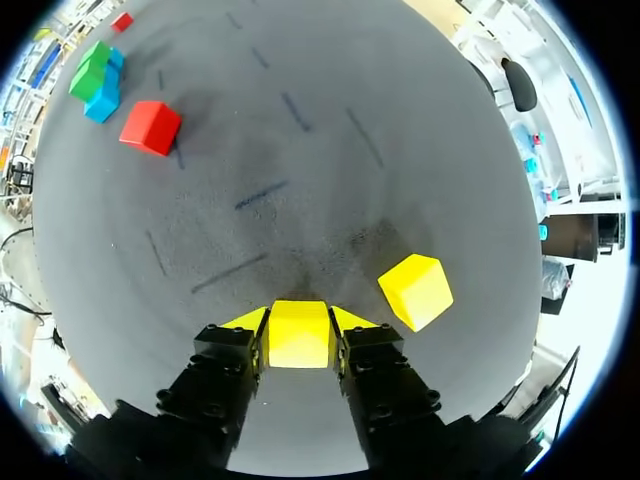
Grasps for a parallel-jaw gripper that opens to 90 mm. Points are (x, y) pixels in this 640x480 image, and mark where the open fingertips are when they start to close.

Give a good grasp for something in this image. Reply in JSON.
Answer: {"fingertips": [[397, 329], [418, 237]]}

